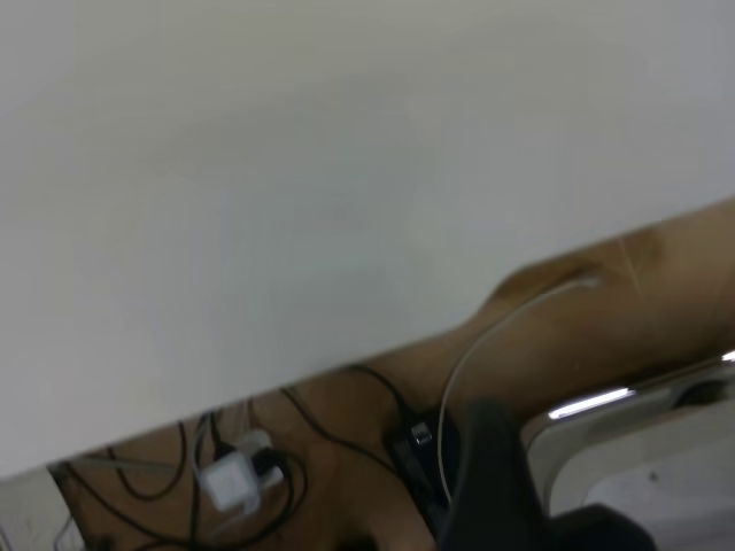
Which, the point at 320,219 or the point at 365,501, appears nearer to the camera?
the point at 320,219

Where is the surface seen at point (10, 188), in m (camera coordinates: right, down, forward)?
(-0.250, -0.066, 0.488)

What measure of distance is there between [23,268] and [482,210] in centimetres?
31.4

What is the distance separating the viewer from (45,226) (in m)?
0.485

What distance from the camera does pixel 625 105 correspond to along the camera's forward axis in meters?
0.469

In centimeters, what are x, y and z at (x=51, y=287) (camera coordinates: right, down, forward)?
(-22.0, 0.2, 48.2)

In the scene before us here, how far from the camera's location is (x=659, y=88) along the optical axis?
0.468m

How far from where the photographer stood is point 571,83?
47.2 cm

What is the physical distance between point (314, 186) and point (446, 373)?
86.9cm

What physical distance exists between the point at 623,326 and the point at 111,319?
40.78 inches

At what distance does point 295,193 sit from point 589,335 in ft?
3.110

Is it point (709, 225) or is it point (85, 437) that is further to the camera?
point (709, 225)

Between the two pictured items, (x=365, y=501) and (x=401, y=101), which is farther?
(x=365, y=501)

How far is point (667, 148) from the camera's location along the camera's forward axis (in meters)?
0.465

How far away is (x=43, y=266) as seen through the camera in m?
0.483

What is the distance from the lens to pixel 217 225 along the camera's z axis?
0.479m

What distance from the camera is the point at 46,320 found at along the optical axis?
48.1 centimetres

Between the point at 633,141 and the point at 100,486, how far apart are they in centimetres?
111.2

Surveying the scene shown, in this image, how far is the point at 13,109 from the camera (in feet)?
1.613

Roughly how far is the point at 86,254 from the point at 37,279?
3.8 cm

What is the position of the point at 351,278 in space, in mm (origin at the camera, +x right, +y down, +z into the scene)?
(-16, -4, 472)
